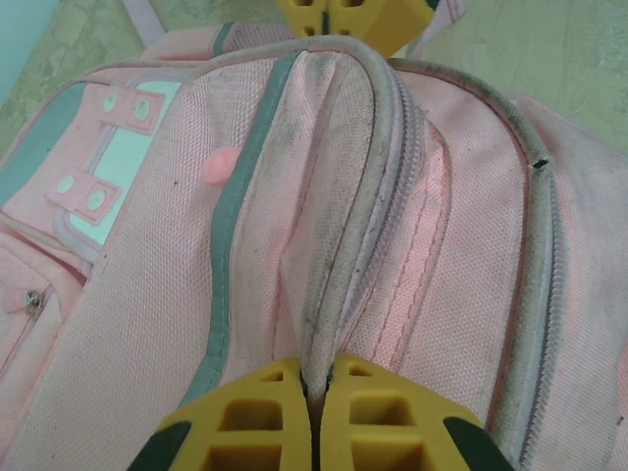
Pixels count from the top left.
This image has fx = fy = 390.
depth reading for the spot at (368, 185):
93 millimetres.
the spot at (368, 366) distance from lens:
83 millimetres.
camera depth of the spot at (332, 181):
101 millimetres.
